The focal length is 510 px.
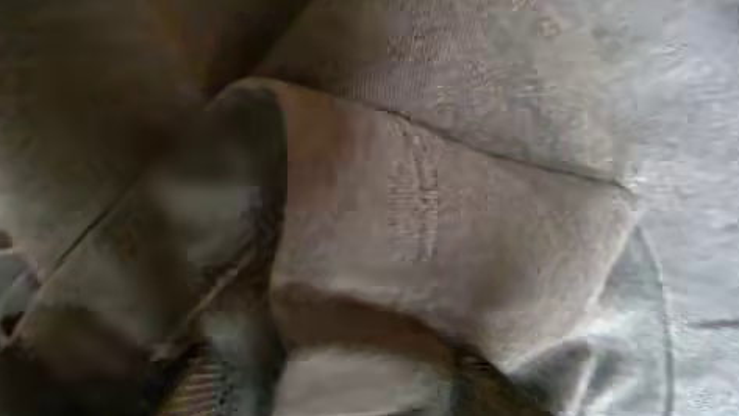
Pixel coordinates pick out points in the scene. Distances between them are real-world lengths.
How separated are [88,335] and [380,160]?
5.9cm

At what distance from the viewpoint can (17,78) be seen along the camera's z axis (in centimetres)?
8.3

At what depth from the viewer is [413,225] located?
0.09 m

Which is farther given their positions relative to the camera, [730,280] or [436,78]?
[730,280]

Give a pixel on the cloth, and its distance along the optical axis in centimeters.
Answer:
(464, 193), 9.5 centimeters

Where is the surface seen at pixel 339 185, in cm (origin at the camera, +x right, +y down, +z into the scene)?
(-0.5, -0.4, 8.9)

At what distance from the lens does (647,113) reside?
0.344ft

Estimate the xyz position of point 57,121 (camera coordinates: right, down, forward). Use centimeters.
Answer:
(-5.5, -1.5, 8.6)

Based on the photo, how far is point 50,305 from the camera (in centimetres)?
8.6

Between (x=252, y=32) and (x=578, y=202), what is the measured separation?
2.77 inches

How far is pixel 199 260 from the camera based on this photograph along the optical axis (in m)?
0.09

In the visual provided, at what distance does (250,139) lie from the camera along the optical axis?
3.36 inches

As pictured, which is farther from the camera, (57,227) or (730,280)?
(730,280)

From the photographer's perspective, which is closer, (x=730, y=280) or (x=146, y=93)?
(x=146, y=93)

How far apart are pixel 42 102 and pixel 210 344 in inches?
2.04

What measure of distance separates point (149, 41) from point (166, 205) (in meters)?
0.03

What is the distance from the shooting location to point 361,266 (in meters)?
0.09

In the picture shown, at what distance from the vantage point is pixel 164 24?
0.283 ft
